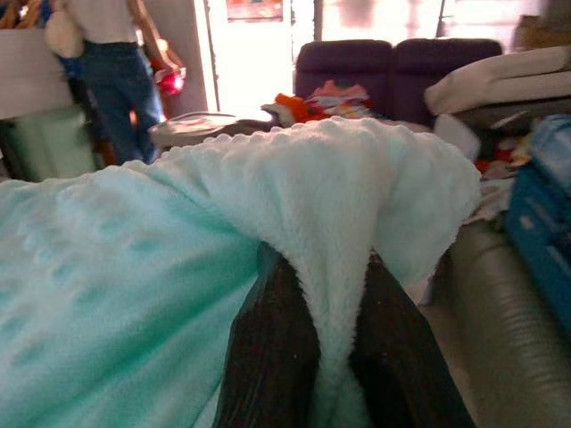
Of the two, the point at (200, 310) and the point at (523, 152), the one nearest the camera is the point at (200, 310).
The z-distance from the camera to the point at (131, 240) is 10.5cm.
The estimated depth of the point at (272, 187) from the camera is 8.3cm.
